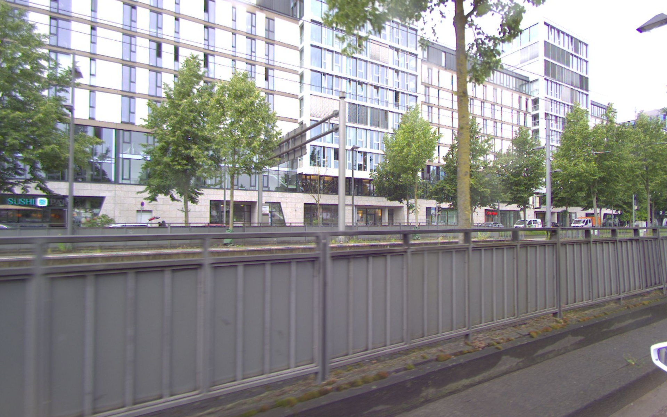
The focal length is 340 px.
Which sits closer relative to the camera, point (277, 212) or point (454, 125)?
point (454, 125)

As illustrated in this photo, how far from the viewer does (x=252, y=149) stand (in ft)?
43.6

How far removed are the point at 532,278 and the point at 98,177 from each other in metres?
43.9

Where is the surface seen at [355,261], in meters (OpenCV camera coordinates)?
(0.57, 1.44, 10.11)

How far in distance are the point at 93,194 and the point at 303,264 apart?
31.1 meters

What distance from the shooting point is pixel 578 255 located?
3.94 meters

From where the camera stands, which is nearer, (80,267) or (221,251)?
(80,267)

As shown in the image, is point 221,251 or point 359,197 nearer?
point 221,251

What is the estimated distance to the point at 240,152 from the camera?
12918 mm

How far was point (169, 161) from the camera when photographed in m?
21.1

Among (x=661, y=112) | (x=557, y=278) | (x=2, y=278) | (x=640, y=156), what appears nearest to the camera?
(x=557, y=278)

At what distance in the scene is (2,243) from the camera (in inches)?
417

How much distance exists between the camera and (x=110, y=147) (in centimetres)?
3253

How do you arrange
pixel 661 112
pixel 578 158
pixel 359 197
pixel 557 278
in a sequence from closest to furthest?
1. pixel 557 278
2. pixel 661 112
3. pixel 578 158
4. pixel 359 197

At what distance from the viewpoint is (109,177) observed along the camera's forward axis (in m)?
32.5

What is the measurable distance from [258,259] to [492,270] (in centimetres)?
888

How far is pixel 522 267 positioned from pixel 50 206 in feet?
145

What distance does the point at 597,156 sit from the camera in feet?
94.2

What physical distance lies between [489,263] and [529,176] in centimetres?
4534

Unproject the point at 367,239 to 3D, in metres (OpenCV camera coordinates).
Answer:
(1.52, 1.31, 16.33)

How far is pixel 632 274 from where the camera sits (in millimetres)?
4696

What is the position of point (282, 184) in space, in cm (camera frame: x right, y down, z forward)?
(-659, -316, 4230)

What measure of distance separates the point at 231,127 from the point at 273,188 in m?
27.2
